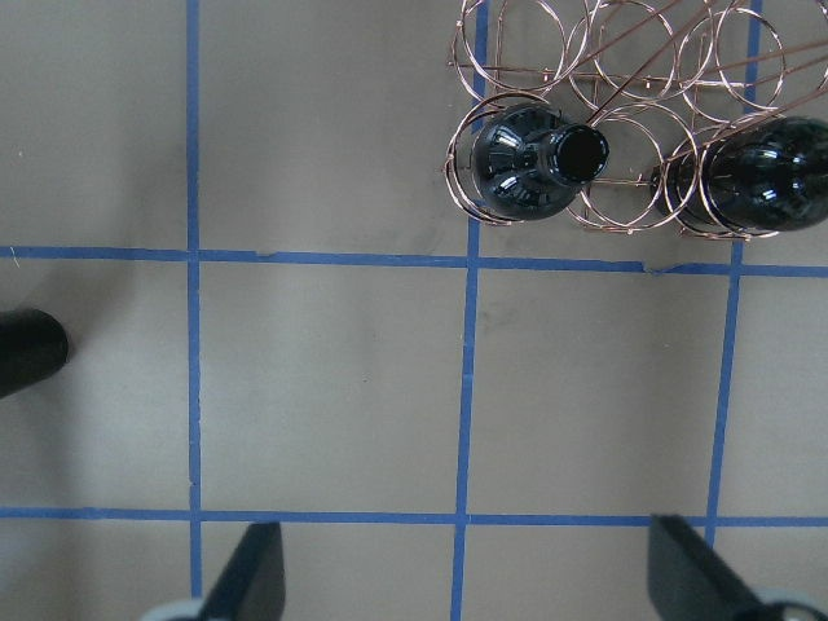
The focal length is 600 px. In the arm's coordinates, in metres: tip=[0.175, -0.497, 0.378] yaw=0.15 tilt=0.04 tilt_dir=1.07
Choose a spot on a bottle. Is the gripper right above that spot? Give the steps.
Bottle: pixel (512, 148)
Going straight down, the gripper lands at: (422, 349)
Offset right in the picture ≈ 0.050 m
Offset up in the picture ≈ 0.141 m
Picture right, in the arm's axes = (cos(yaw), sin(yaw)) = (cos(0.15), sin(0.15)) = (0.989, 0.149)
Picture up, in the arm's axes = (-sin(yaw), cos(yaw)) = (-0.149, 0.989)
Move = offset right × picture right + offset up × picture up = 0.050 × (0.989, 0.149) + 0.141 × (-0.149, 0.989) = (0.028, 0.147) m
Goal = tip + move = (0.175, -0.497) + (0.028, 0.147) = (0.203, -0.350) m
Length of the move = √(0.028² + 0.147²) = 0.150 m
Lined up (within 0.02 m)? 0.150 ≥ 0.02, so no
